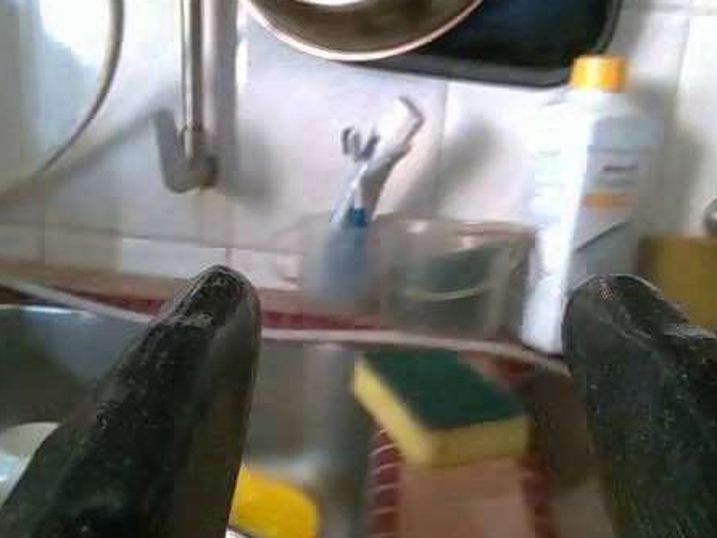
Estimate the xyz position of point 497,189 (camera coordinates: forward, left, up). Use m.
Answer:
(0.589, -0.125, 0.073)

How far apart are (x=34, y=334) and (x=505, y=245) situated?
0.407m

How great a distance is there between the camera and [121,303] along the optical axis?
0.568m

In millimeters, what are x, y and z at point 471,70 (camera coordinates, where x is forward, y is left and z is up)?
(546, -95, 168)

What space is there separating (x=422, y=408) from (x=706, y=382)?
0.310 m

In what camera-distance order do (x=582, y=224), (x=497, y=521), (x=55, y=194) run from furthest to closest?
(x=55, y=194) → (x=582, y=224) → (x=497, y=521)

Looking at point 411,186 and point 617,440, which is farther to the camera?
point 411,186

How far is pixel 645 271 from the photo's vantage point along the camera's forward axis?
571mm

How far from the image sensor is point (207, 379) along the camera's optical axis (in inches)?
2.81

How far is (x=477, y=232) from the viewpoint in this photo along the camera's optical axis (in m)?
0.523

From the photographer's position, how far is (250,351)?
93 mm

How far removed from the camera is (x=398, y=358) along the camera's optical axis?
0.427 m

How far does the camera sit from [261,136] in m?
0.595

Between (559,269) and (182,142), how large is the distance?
0.320 metres

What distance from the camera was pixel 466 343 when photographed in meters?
0.504

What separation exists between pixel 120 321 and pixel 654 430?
534mm

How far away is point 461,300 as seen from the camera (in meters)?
0.494

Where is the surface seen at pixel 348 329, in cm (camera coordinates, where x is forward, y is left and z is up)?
(54.5, 0.8, -5.0)

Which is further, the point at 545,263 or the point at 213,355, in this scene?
the point at 545,263

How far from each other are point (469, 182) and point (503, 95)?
8.1cm

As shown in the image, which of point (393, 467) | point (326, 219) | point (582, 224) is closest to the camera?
point (393, 467)

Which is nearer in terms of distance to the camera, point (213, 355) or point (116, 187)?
point (213, 355)

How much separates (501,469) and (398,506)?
0.070 metres
